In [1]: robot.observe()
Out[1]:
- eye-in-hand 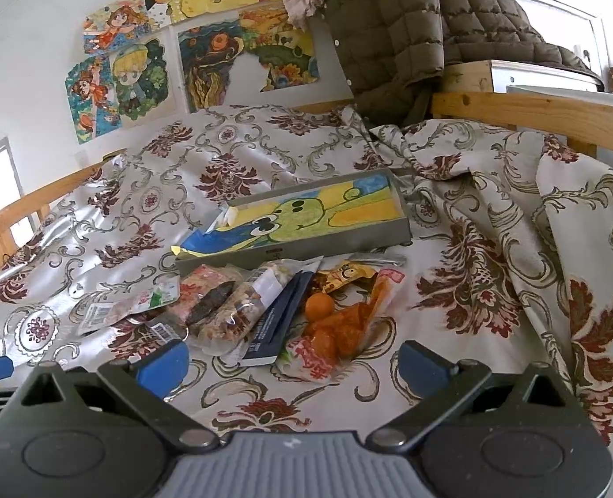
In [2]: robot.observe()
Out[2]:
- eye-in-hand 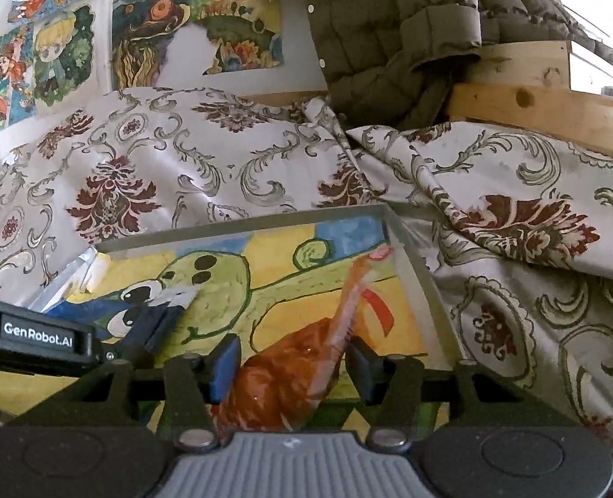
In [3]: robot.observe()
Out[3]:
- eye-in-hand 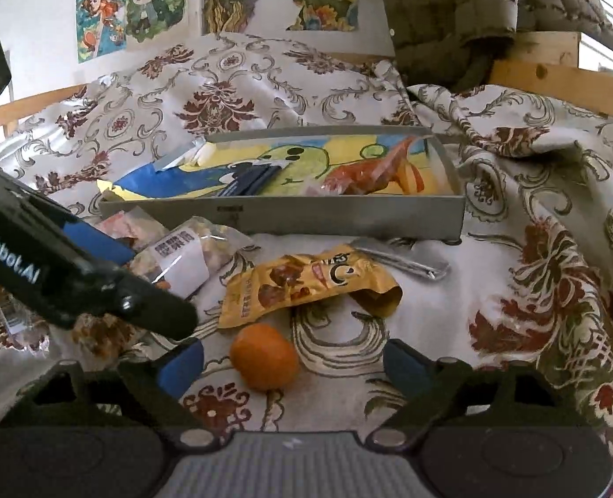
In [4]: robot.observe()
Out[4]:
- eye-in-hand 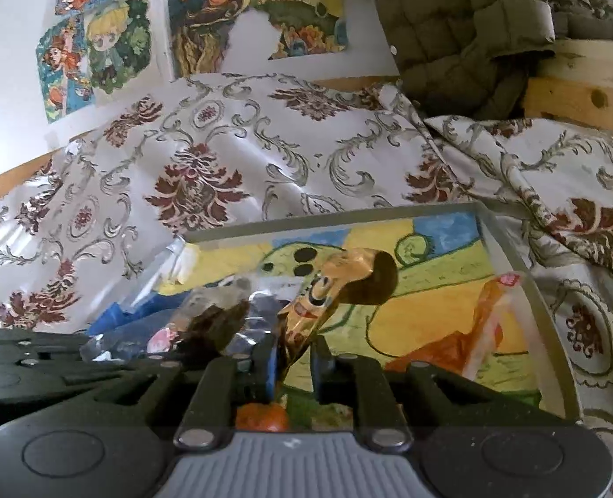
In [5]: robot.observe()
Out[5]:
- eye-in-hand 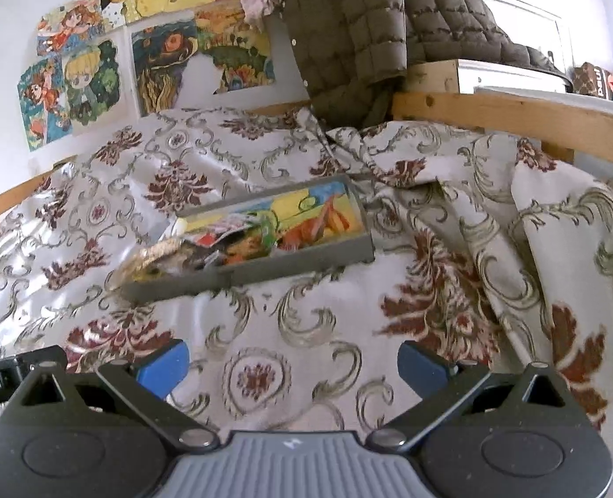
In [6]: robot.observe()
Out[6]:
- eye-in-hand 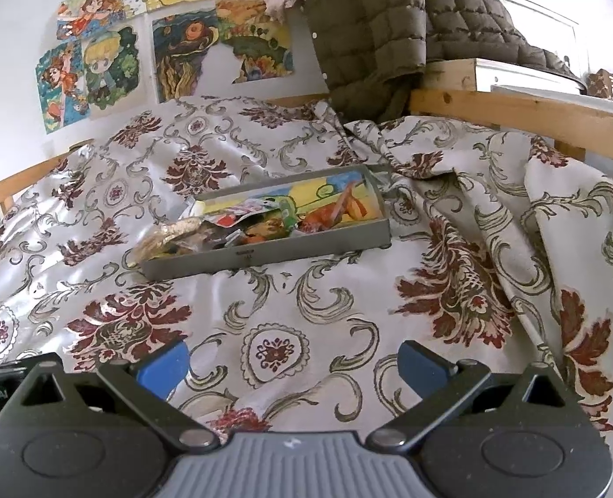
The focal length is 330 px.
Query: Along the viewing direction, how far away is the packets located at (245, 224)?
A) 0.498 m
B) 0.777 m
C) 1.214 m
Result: A
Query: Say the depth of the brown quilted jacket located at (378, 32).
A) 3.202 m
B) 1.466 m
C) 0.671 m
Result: C
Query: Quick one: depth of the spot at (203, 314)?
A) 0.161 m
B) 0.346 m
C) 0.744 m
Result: B
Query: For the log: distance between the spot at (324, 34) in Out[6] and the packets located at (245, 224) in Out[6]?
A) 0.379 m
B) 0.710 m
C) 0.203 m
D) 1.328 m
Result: B
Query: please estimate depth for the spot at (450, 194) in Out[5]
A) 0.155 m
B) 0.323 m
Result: B
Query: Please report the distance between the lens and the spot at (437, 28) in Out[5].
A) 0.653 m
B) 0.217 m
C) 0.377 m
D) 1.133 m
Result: A
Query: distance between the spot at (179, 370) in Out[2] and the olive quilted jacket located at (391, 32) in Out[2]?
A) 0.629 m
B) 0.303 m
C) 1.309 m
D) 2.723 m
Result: A
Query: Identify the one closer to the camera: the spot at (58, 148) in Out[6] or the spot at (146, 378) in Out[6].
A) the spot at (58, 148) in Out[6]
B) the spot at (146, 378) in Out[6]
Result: B
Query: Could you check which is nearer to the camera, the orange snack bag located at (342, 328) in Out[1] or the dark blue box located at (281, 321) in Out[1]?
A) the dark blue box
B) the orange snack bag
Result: B
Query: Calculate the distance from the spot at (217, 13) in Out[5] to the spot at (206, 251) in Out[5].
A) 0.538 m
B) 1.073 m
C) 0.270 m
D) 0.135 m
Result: B
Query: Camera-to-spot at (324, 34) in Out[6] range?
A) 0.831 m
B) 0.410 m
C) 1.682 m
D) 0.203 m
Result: A
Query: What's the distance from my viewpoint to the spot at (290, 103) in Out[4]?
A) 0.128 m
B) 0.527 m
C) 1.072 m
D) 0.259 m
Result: B
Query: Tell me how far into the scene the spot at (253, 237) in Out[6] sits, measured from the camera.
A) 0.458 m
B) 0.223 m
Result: A
